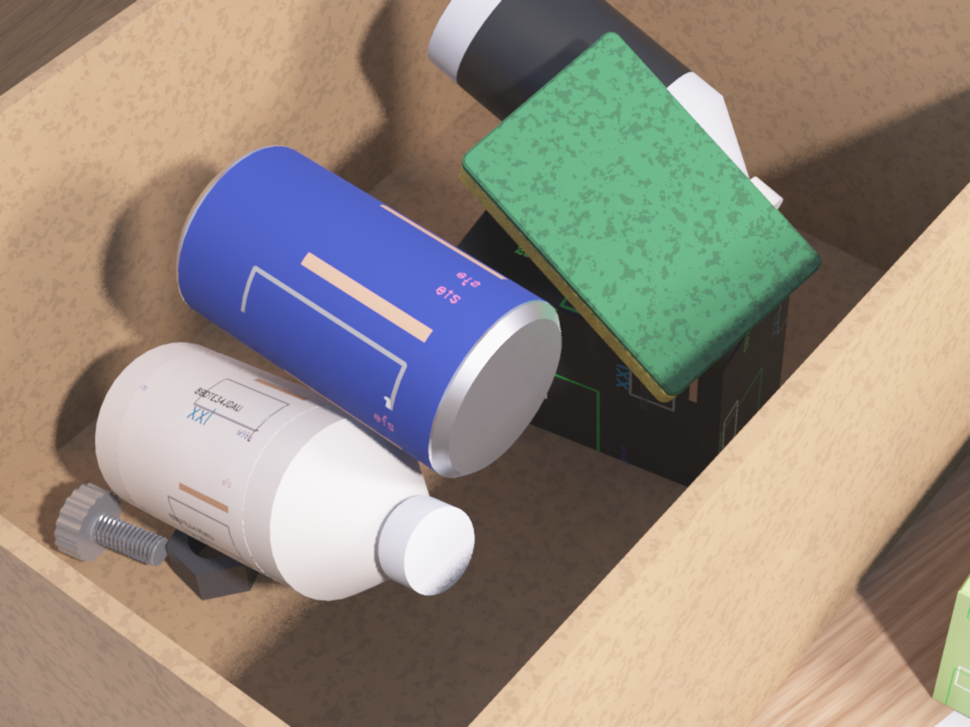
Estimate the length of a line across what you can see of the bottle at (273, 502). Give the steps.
Physical size ≈ 6.3 cm
Opposite edges: (242, 563), (328, 401)
Size in pixels = √((328 − 242)² + (563 − 401)²) = 183 px
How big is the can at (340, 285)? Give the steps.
Physical size ≈ 13.4 cm
Opposite edges: (201, 193), (534, 415)
Size in pixels = √((534 − 201)² + (415 − 193)²) = 400 px
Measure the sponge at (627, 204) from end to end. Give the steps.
Physical size ≈ 11.2 cm
Opposite edges: (531, 97), (745, 335)
Size in pixels = √((745 − 531)² + (335 − 97)²) = 320 px
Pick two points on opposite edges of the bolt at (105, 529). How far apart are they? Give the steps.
Physical size ≈ 4.3 cm
Opposite edges: (60, 510), (166, 555)
Size in pixels = √((166 − 60)² + (555 − 510)²) = 115 px
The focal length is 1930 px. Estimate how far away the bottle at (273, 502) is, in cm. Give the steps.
Distance = focal length × physical size ÷ size in pixels = 1930 × 6.3 ÷ 183 = 66.4 cm
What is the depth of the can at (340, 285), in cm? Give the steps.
Distance = focal length × physical size ÷ size in pixels = 1930 × 13.4 ÷ 400 = 64.7 cm
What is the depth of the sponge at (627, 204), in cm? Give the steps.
Distance = focal length × physical size ÷ size in pixels = 1930 × 11.2 ÷ 320 = 67.5 cm
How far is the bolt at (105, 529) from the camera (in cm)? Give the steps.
Distance = focal length × physical size ÷ size in pixels = 1930 × 4.3 ÷ 115 = 72.2 cm
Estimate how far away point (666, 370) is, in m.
0.666
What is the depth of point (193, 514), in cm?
67.3
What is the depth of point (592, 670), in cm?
53.5
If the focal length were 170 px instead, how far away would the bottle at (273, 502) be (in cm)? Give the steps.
Distance = focal length × physical size ÷ size in pixels = 170 × 6.3 ÷ 183 = 5.9 cm
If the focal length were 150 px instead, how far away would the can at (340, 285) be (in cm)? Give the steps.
Distance = focal length × physical size ÷ size in pixels = 150 × 13.4 ÷ 400 = 5.0 cm
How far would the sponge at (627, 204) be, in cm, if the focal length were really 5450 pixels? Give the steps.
Distance = focal length × physical size ÷ size in pixels = 5450 × 11.2 ÷ 320 = 190.7 cm
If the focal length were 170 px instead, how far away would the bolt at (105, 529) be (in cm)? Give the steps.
Distance = focal length × physical size ÷ size in pixels = 170 × 4.3 ÷ 115 = 6.4 cm
